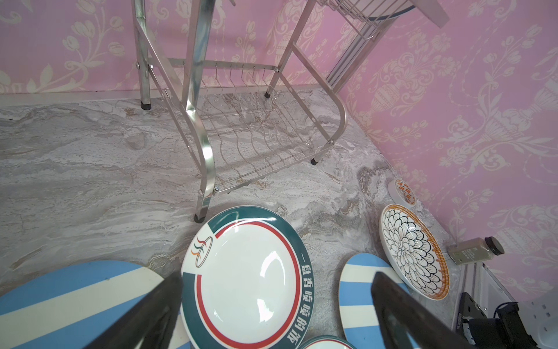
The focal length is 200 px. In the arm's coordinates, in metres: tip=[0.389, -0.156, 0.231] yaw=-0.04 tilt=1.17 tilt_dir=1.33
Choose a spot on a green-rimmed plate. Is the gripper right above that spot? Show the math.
Green-rimmed plate: at (248, 278)
Spot straight below the gripper: (202, 315)
Error right in the image ≈ 0.060 m
Error up in the image ≈ 0.044 m
Image right, in the arm's axes = (cos(yaw), sin(yaw)) = (cos(-0.04), sin(-0.04)) = (0.999, -0.040)
Image up, in the arm's axes = (-sin(yaw), cos(yaw)) = (0.040, 0.999)
Move = error right * image right + error up * image up = 0.060 * (0.999, -0.040) + 0.044 * (0.040, 0.999) = (0.062, 0.042) m
New position = tip + move = (0.389, -0.156) + (0.062, 0.042) = (0.451, -0.114) m
Distance to move = sqrt(0.062^2 + 0.042^2) = 0.075 m
Lined up (within 0.02 m)? 0.075 >= 0.02, so no
